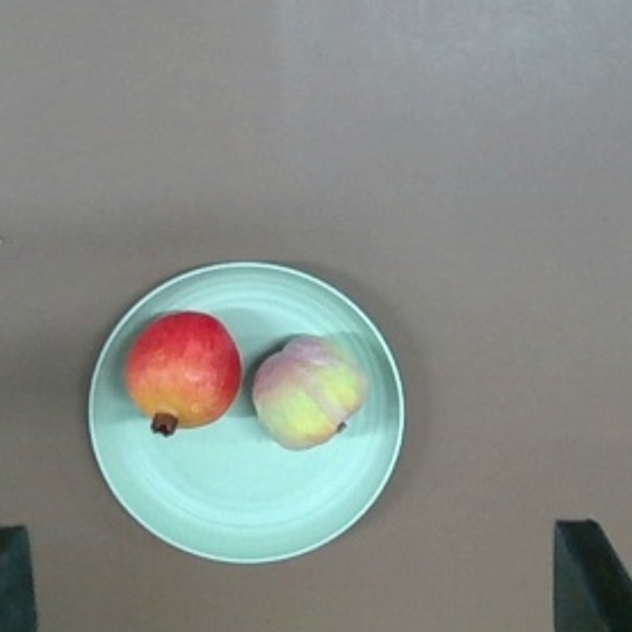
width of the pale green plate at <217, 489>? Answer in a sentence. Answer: From the image, the width of the pale green plate at <217, 489> is estimated at 224 mm.
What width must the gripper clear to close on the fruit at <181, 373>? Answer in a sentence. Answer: A grasp on the fruit at <181, 373> requires a jaw opening of about 74 mm.
